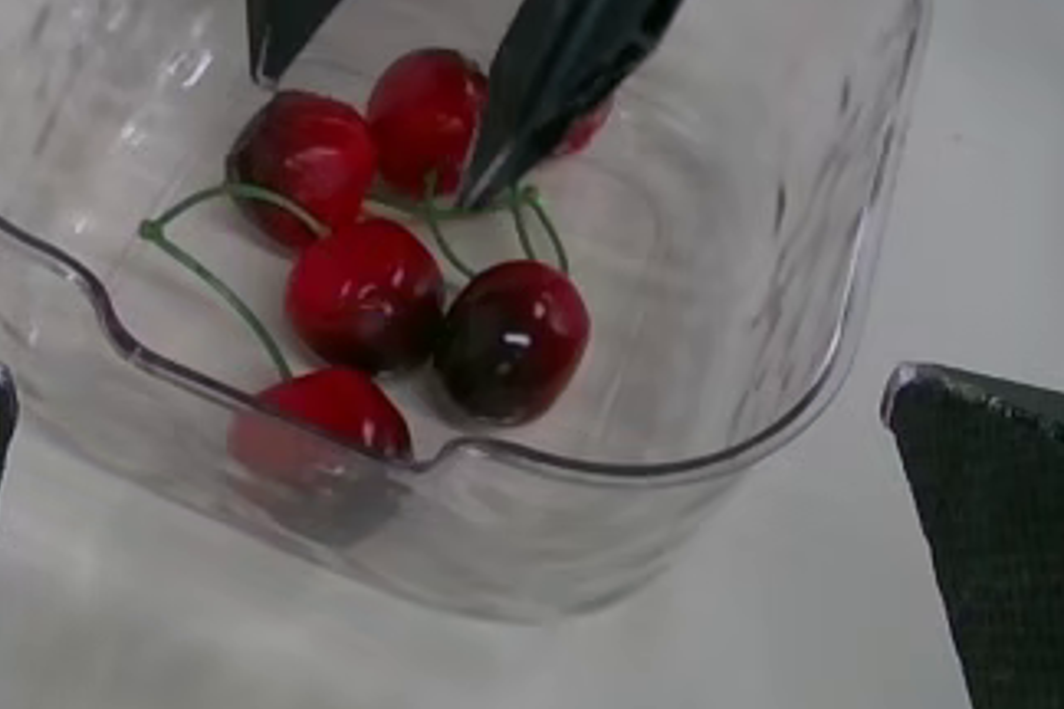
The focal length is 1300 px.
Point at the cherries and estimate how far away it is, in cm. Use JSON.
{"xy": [366, 283], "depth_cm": 24.0}
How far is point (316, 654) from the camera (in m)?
0.227
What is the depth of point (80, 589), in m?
0.228
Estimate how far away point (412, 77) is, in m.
0.269
